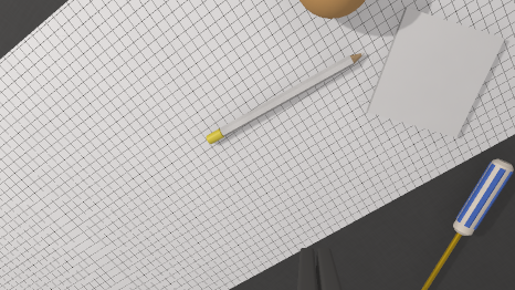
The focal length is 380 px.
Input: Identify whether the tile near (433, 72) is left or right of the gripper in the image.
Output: right
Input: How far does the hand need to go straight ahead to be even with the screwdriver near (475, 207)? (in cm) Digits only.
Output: 20.6
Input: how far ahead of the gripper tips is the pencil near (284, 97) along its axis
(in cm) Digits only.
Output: 21.4
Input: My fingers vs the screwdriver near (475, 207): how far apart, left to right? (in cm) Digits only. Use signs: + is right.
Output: 16.3
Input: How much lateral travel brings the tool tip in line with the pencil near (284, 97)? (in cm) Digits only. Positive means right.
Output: -1.3
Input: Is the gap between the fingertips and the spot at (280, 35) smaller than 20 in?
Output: yep
